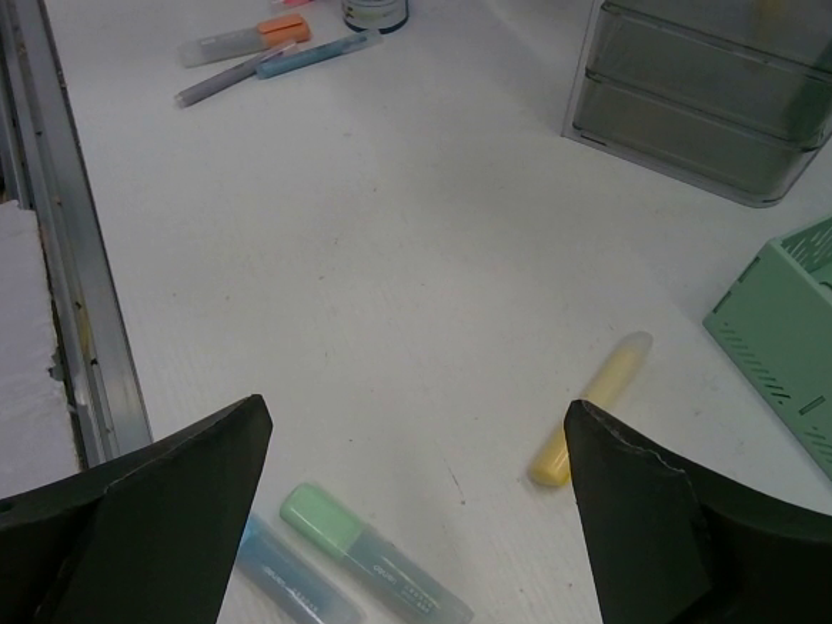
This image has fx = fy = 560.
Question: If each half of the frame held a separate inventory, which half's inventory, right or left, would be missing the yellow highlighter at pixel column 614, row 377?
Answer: left

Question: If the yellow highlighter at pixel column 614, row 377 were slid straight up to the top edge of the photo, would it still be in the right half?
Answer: yes

